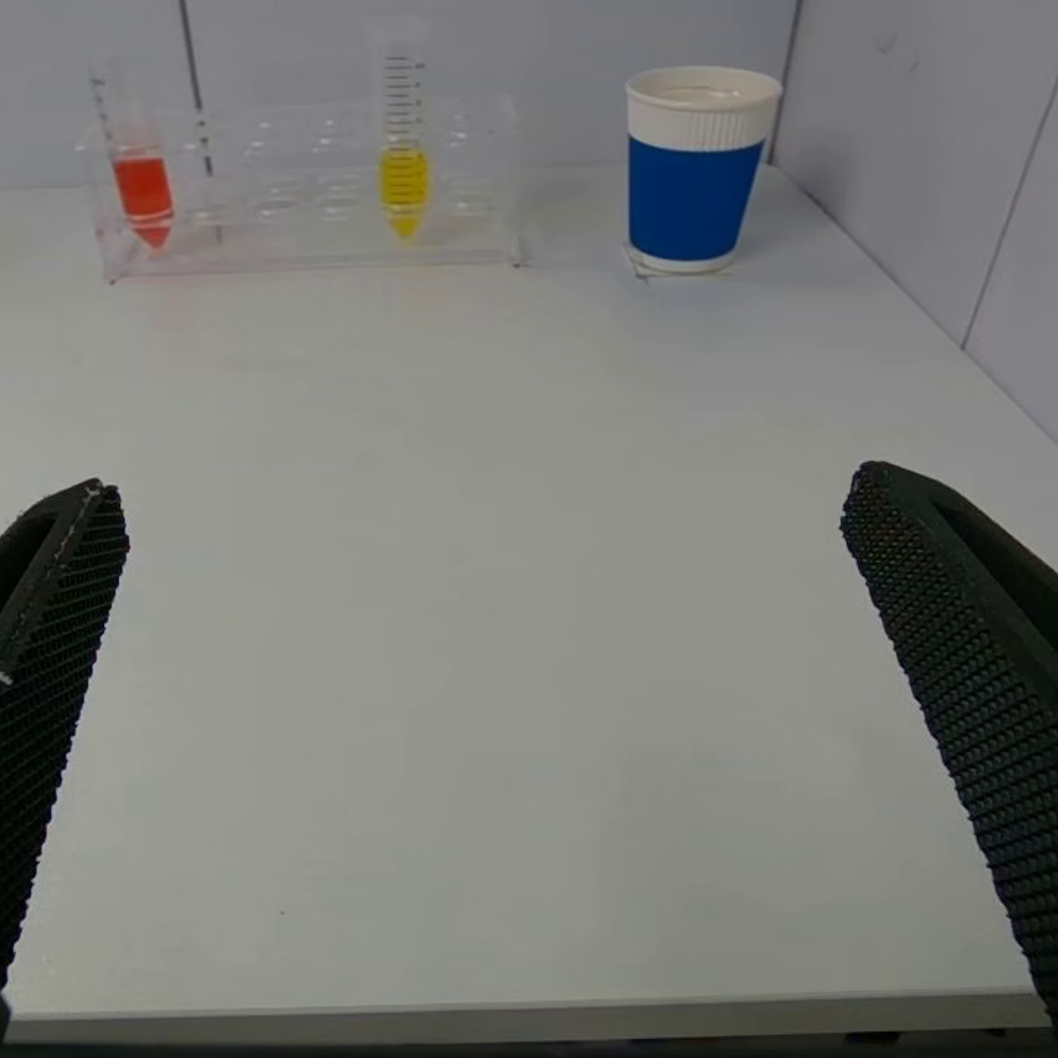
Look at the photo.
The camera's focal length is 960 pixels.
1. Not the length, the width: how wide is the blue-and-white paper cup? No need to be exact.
Something like 6 cm.
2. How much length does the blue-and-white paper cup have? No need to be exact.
Best guess, 11 cm.
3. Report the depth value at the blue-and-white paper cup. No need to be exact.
I'd estimate 46 cm.
